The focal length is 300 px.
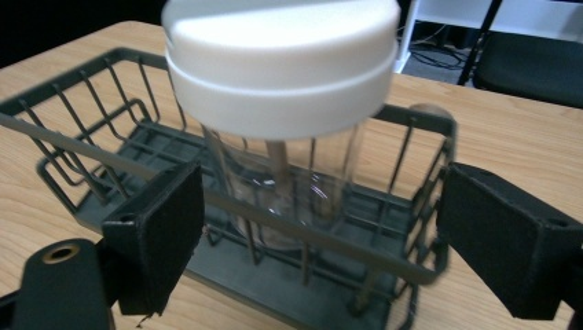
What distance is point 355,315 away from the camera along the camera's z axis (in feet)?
0.53

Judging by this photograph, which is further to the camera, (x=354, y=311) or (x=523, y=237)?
(x=354, y=311)

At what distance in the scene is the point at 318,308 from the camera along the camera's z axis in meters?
0.17

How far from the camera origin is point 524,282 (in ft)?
0.21

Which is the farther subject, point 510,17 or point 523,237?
point 510,17

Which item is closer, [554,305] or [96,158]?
[554,305]

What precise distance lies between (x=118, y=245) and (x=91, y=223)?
187mm

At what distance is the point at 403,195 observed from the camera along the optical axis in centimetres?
24.7

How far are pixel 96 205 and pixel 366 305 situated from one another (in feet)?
0.66

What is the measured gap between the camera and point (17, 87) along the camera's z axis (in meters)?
0.38

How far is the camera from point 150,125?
0.24 m

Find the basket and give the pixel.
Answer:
(84,90)

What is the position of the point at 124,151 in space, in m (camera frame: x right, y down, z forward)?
(-0.131, -0.010, 0.234)

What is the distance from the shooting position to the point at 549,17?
4.695 ft

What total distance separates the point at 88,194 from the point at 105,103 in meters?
0.17

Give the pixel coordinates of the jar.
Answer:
(281,116)

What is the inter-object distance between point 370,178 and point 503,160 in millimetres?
132

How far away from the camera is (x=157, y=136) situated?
0.791 feet

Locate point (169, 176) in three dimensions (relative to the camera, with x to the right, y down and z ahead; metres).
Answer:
(-0.033, 0.003, 0.081)
